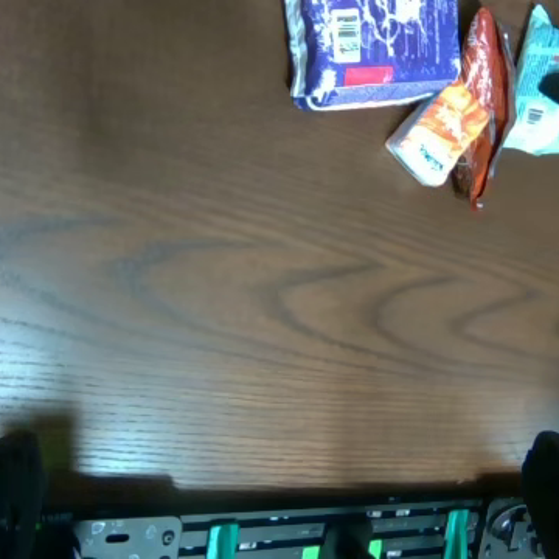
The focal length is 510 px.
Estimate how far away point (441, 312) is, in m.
0.472
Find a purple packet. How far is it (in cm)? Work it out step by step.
Location: (376, 47)
Edges: (292, 55), (458, 55)
Size in the image = 458 - 292 = 166 px
Real size ≈ 12.4 cm
Distance from the camera = focal length × real size / size in the image = 510 × 12.4 / 166 = 38.1 cm
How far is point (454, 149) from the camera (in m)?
0.410
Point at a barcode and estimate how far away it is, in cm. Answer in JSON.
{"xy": [348, 22], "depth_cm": 33.8}
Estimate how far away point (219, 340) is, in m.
0.387
